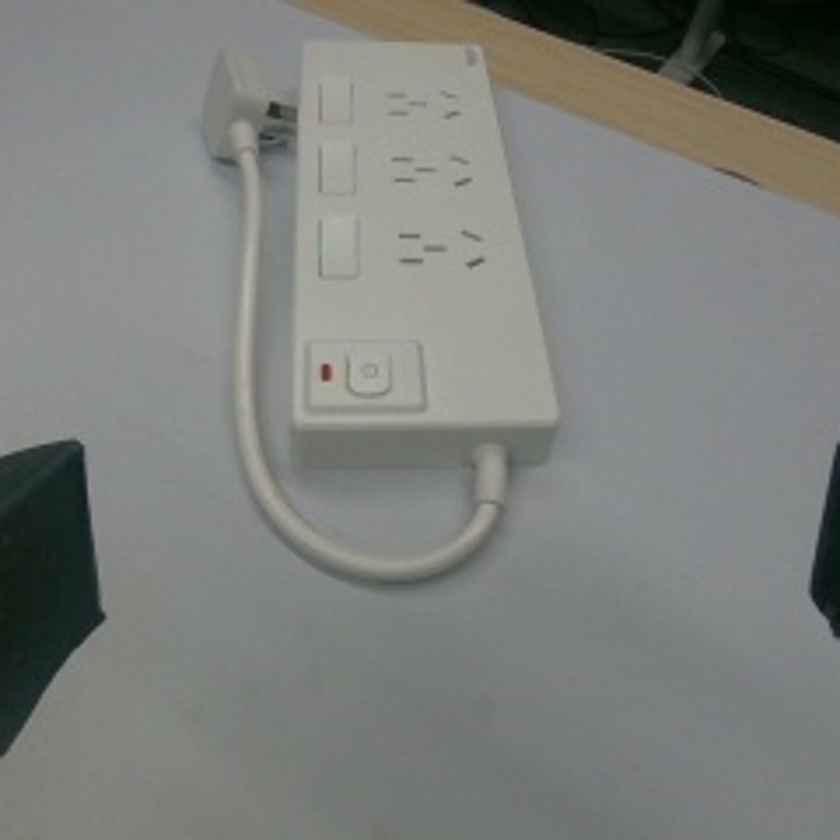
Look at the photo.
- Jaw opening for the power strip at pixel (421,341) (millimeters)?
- 83 mm.
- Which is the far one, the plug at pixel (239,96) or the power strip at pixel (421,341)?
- The plug.
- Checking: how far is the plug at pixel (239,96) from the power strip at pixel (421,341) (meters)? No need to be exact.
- 0.14 m.
